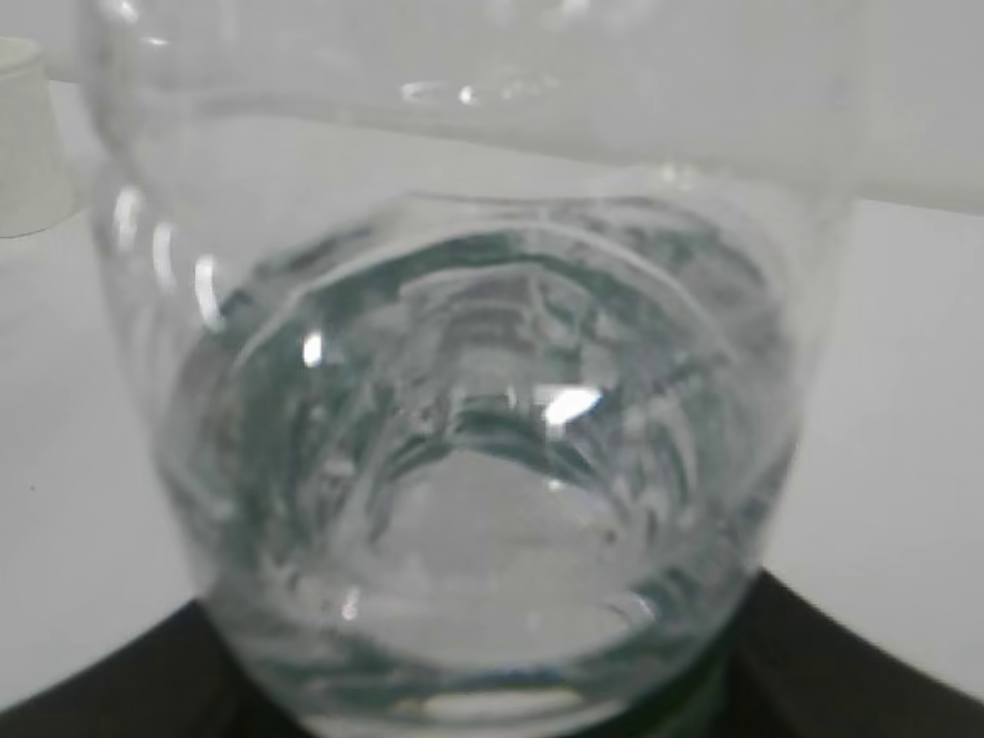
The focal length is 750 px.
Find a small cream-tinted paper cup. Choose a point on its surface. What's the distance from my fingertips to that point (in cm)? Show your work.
Where the fingertips would meet: at (488, 499), depth: about 12.1 cm
Small cream-tinted paper cup: at (36, 183), depth: about 39.3 cm
Ahead = object depth - fingertip depth = 39.3 - 12.1 = 27.2 cm
Right of the fingertips: about -23.6 cm
Down from the fingertips: about -10.7 cm
Total distance = sqrt(ahead^2 + right^2 + down^2) = sqrt(27.2^2 + (-23.6)^2 + (-10.7)^2) = 37.6 cm
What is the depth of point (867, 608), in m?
0.206
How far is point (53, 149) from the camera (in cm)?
39.9
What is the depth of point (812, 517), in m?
0.233
